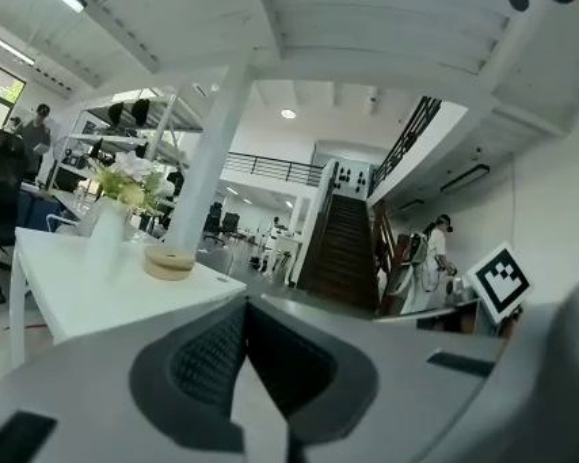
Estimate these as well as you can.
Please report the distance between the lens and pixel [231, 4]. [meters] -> Approximately 1.123 m.
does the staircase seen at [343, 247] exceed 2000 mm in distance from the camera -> Yes.
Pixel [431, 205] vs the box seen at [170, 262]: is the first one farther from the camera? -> Yes.
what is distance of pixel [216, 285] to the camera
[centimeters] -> Approximately 82.5 cm.
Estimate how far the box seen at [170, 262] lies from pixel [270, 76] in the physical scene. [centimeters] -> Approximately 211.8 cm.
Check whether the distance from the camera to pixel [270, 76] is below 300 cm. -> Yes.
